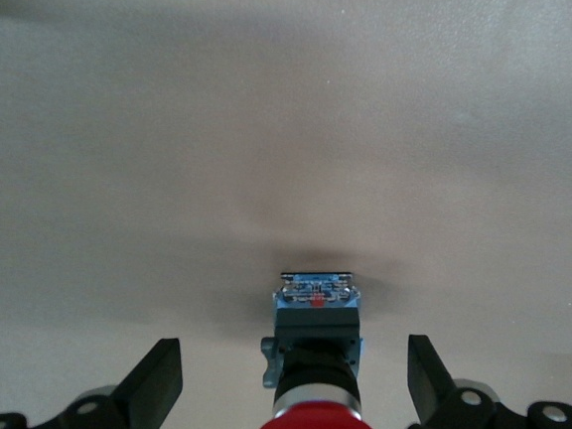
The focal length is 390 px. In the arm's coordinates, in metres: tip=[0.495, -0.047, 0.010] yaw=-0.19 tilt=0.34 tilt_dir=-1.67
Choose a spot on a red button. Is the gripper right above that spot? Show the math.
Red button: pixel (315, 355)
Spot straight below the gripper: (297, 310)
Offset right in the image ≈ 0.008 m
Offset up in the image ≈ 0.019 m (measured in the arm's xy plane; from this camera angle, the point appears below the landing spot)
Image right, in the arm's axes = (cos(yaw), sin(yaw)) = (cos(-0.19), sin(-0.19)) = (0.982, -0.189)
Image up, in the arm's axes = (-sin(yaw), cos(yaw)) = (0.189, 0.982)
Move = offset right * image right + offset up * image up = 0.008 * (0.982, -0.189) + 0.019 * (0.189, 0.982) = (0.011, 0.017) m
Target = tip + move = (0.495, -0.047) + (0.011, 0.017) = (0.506, -0.030) m
Distance to move = sqrt(0.011^2 + 0.017^2) = 0.02025 m
Lined up (within 0.02 m)? 0.02025 >= 0.02, so no
